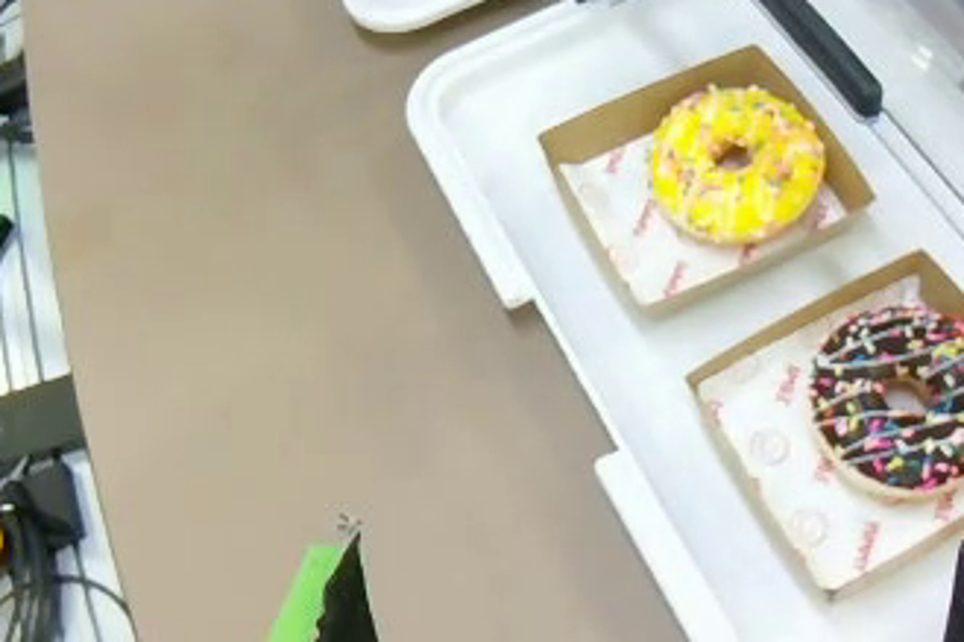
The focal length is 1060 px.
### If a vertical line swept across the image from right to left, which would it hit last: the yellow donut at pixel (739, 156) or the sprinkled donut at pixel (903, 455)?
The yellow donut.

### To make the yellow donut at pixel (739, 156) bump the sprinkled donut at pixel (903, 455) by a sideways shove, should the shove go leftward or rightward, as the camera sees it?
Rightward.

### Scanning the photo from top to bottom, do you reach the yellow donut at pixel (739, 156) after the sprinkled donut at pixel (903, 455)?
No.

